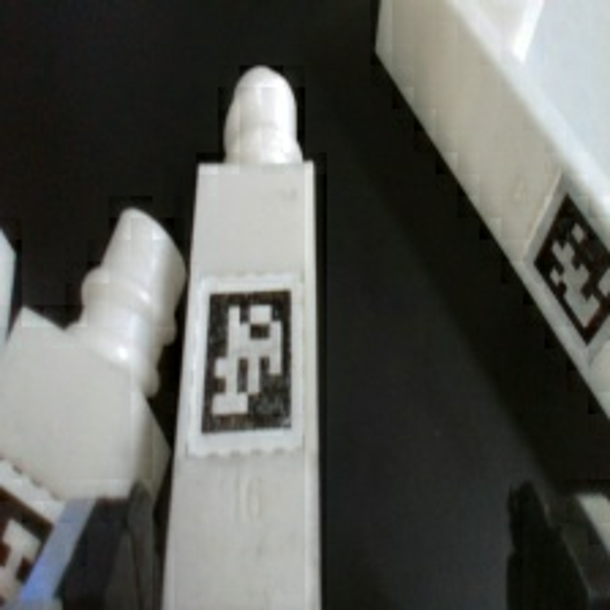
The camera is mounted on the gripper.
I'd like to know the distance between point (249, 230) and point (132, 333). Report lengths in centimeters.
The distance is about 3.2 cm.
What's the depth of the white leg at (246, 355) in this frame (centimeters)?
9.7 cm from the camera.
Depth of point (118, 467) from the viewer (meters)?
Approximately 0.094 m.
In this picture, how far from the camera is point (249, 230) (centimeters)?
It's 10.7 cm away.
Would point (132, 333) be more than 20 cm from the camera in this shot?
no
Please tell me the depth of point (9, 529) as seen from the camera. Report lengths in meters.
Its depth is about 0.086 m.
